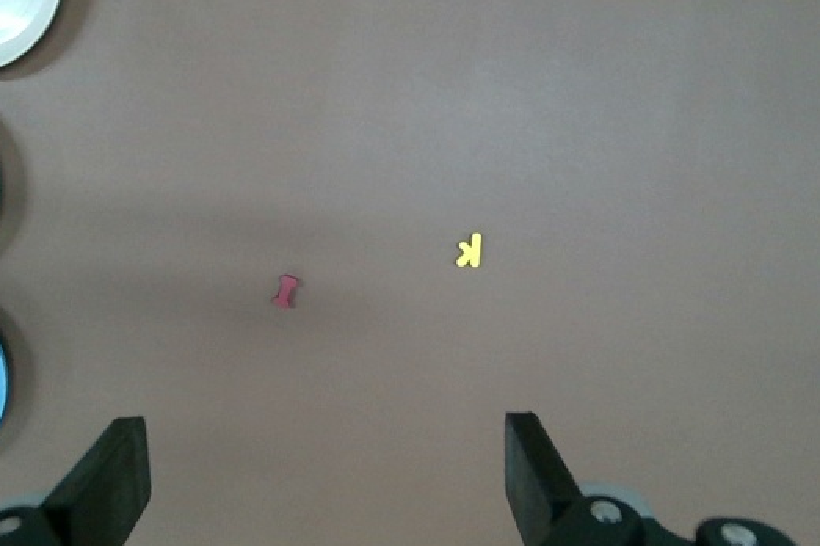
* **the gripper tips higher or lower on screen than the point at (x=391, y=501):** higher
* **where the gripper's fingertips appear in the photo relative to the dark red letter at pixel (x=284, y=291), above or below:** below
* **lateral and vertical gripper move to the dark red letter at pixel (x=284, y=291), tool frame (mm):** left: 69 / down: 80
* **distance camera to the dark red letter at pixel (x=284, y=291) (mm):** 607
